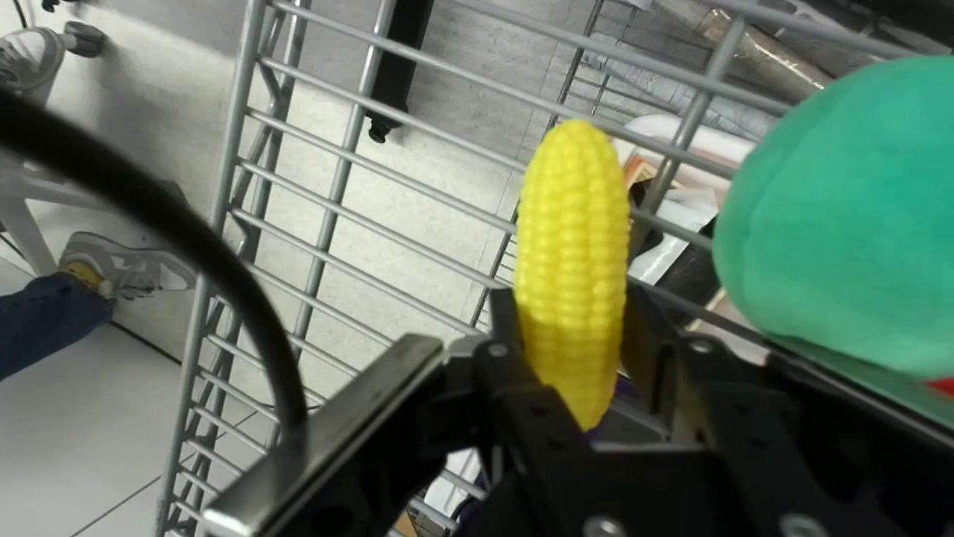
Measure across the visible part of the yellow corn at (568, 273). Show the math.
Actual size ≈ 3.1 cm
Edges: (515, 271), (624, 277)
Apparent size = √((624 - 515)² + (277 - 271)²) = 109 px
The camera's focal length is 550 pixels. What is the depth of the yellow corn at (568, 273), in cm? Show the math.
Depth = focal length · actual size / apparent size = 550 · 3.1 / 109 = 15.6 cm
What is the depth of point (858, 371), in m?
0.117
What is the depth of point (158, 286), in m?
1.210
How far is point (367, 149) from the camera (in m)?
1.010
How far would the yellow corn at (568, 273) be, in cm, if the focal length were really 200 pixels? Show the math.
Depth = focal length · actual size / apparent size = 200 · 3.1 / 109 = 5.7 cm
